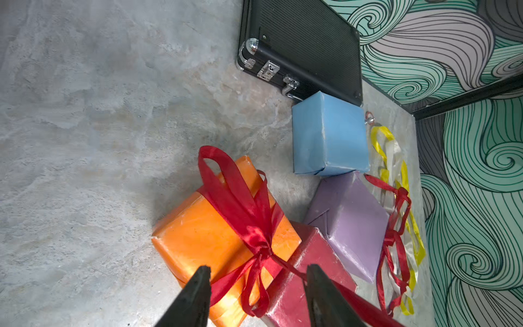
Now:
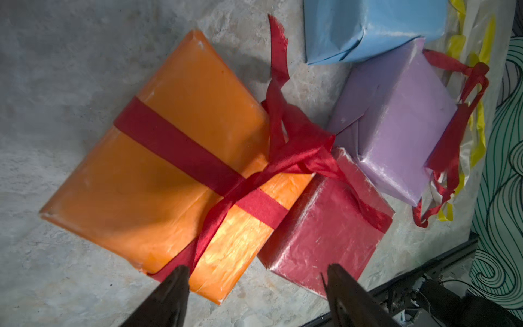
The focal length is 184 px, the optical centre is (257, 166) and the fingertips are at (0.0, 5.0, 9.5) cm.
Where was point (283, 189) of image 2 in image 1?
[281, 248]
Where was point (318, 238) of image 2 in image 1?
[302, 295]
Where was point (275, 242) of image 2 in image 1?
[273, 290]
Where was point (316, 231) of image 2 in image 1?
[301, 288]
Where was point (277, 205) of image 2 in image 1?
[277, 259]
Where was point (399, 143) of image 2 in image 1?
[353, 230]
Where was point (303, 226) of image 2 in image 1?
[292, 281]
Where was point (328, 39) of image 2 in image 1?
[306, 163]
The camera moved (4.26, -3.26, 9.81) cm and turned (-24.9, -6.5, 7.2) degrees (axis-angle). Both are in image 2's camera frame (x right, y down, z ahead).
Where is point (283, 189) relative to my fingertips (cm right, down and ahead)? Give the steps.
In image 1: (281, 248)
Lens distortion: small, but non-square pixels can throw off triangulation
Depth ≈ 15.4 cm
Right of the camera = (x - centre x) * depth / focal length = (283 - 257) * 15.4 / 184 = 2.2 cm
Down from the camera = (y - centre y) * depth / focal length = (189 - 166) * 15.4 / 184 = 1.9 cm
From the fingertips = (right, down, depth) - fingertips = (2.2, 1.9, 15.4) - (0.0, 5.0, 9.5) = (2.2, -3.1, 5.9) cm
Would closing now pinch that exact spot? no
